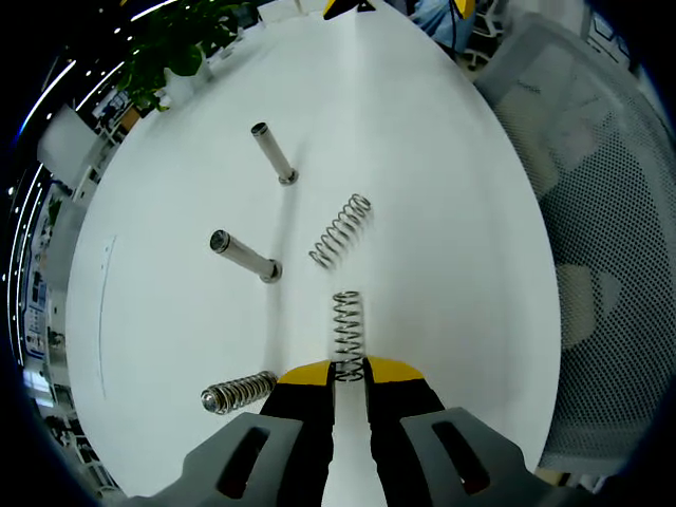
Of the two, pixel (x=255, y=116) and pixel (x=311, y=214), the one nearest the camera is pixel (x=311, y=214).
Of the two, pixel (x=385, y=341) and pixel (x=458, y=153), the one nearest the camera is pixel (x=385, y=341).
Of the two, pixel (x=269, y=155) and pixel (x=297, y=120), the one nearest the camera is pixel (x=269, y=155).
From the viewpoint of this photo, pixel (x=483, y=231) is 14 cm away.
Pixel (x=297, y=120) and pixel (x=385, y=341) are 23 cm apart.
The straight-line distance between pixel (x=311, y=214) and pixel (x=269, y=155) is 6 cm.
